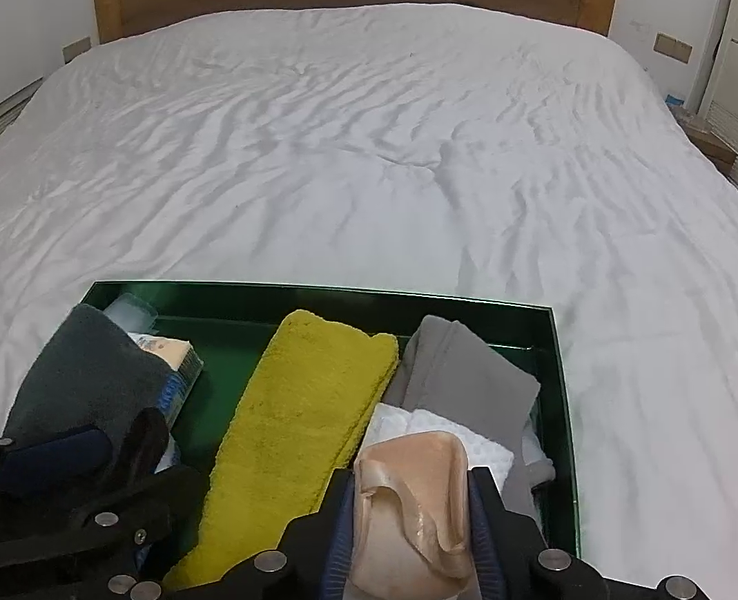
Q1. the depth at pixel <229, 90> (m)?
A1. 0.637 m

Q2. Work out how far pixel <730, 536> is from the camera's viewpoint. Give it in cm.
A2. 13.4 cm

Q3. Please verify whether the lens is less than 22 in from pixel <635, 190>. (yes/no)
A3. yes

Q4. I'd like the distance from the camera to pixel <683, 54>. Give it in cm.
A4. 102.3 cm

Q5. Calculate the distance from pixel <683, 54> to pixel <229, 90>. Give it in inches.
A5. 56.7 in

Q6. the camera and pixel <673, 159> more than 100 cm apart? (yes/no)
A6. no

